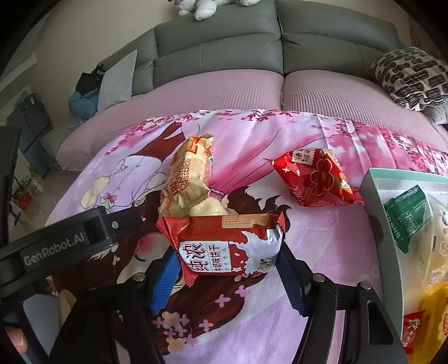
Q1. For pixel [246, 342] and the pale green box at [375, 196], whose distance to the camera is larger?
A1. pale green box at [375, 196]

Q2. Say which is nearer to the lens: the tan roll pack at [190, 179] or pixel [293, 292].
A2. pixel [293, 292]

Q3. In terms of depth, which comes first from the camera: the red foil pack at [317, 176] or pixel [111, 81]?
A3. red foil pack at [317, 176]

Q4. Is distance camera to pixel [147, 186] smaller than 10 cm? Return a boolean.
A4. false

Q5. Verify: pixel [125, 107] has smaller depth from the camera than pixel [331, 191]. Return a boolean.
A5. false

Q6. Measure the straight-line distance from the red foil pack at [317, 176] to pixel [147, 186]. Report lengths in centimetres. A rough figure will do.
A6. 19

